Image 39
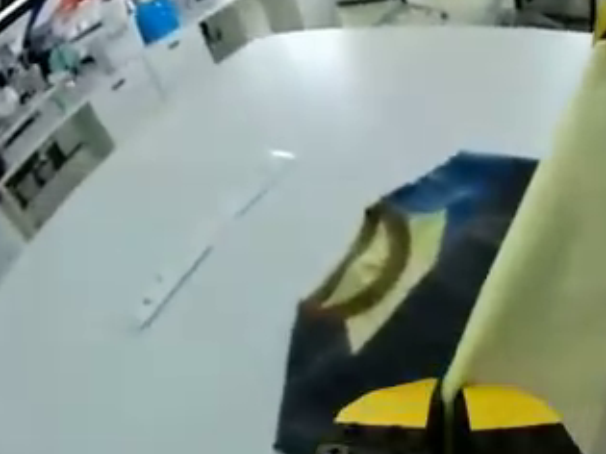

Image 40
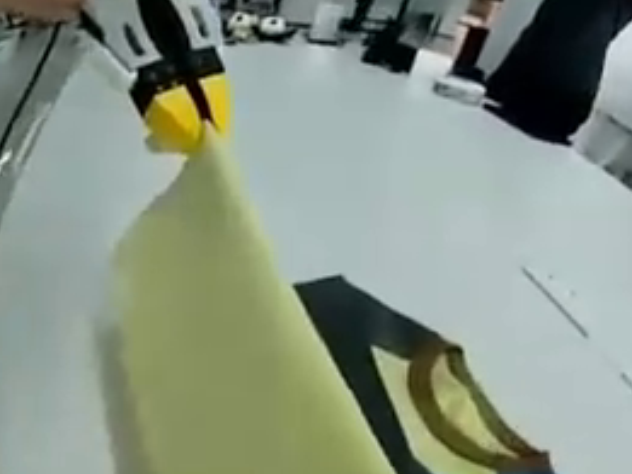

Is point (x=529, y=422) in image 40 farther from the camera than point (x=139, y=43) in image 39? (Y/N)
N
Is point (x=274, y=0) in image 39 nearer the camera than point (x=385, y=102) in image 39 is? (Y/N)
N
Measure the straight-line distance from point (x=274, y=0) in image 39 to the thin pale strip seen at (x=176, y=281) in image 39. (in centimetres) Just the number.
293.0
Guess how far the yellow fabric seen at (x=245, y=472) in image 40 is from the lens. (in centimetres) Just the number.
16.2
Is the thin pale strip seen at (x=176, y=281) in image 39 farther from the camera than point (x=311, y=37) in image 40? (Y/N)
N
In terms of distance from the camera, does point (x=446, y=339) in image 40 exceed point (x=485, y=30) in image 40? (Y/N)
N
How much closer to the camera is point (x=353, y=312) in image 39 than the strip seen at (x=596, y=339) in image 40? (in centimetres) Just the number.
12.6
